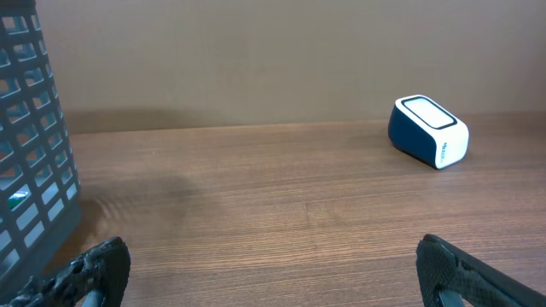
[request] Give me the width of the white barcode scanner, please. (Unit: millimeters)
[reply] 137
